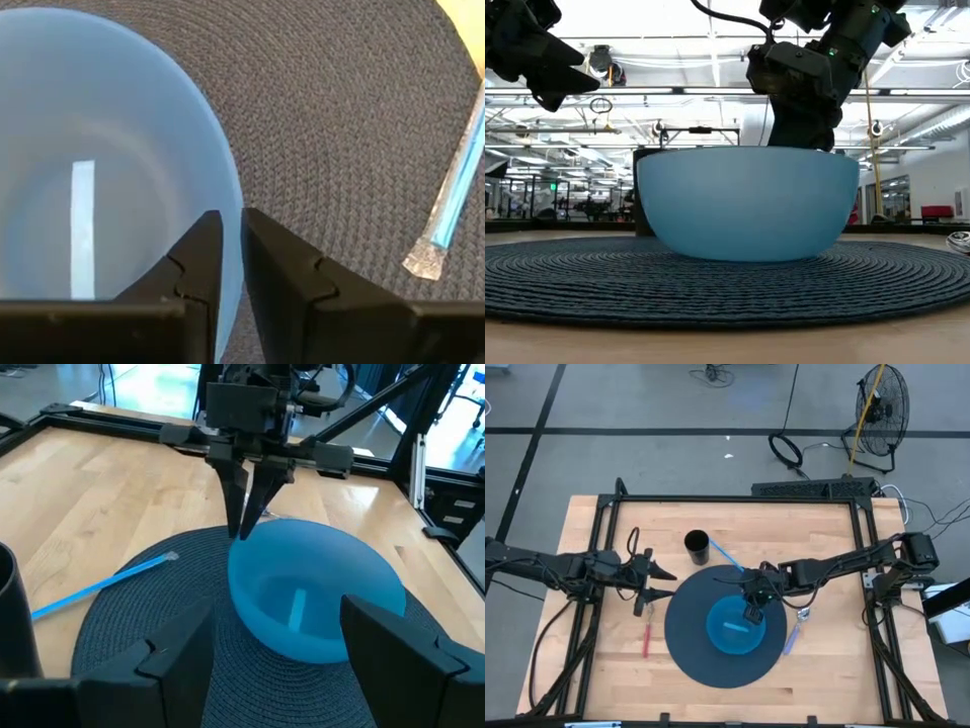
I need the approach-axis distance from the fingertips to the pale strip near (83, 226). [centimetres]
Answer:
6.2 centimetres
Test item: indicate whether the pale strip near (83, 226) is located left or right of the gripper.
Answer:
Left
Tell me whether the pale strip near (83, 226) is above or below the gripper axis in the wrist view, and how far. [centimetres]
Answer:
Down 3.9 centimetres
